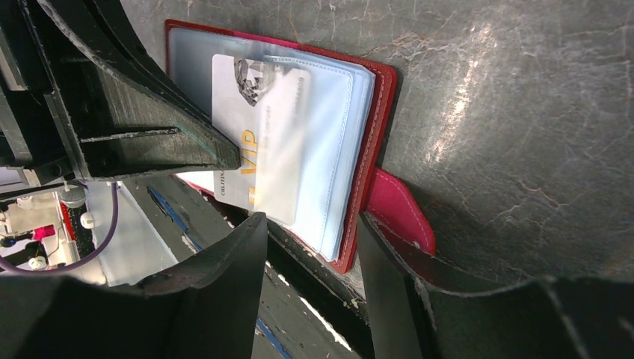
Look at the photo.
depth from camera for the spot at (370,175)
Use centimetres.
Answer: It's about 14 cm away.
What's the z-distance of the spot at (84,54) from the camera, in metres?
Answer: Roughly 0.15 m from the viewpoint.
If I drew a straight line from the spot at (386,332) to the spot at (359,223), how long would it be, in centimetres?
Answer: ~5 cm
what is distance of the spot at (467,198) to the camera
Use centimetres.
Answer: Roughly 12 cm.
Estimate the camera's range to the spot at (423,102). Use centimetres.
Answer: It's about 12 cm away.
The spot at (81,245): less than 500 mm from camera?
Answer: No
